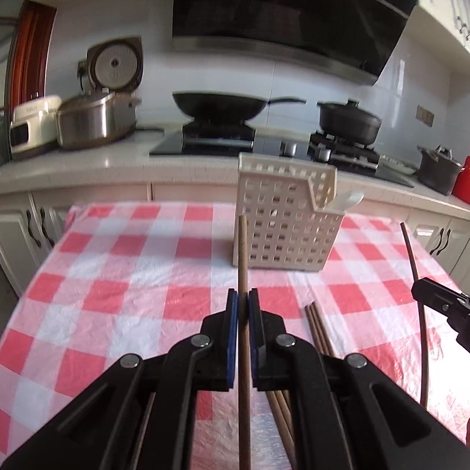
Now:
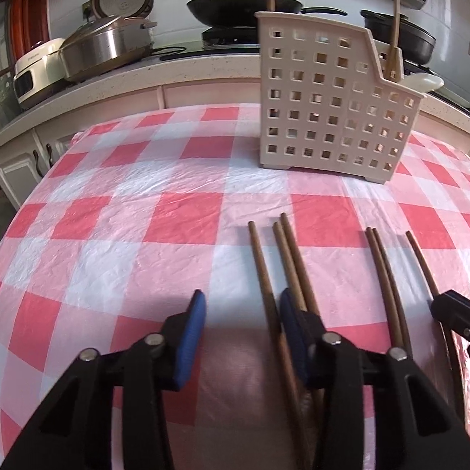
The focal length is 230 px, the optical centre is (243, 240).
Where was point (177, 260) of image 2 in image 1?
[188, 331]
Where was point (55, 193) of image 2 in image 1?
[72, 270]
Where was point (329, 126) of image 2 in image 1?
[278, 241]
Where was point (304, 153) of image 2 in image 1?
[262, 259]
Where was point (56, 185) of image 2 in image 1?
[70, 262]
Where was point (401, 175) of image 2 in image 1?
[333, 262]
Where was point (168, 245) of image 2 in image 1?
[181, 322]
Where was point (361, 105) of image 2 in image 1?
[300, 227]
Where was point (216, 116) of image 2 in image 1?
[195, 215]
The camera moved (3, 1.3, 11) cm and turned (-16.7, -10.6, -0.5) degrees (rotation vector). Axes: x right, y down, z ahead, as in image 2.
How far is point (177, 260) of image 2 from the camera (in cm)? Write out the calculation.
Match in image 1: (188, 331)
Lens distortion: too large to triangulate
Estimated depth ≈ 14.9 cm
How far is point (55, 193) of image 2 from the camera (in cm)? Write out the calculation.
Match in image 1: (72, 270)
Lens distortion: too large to triangulate
Estimated depth ≈ 20.9 cm
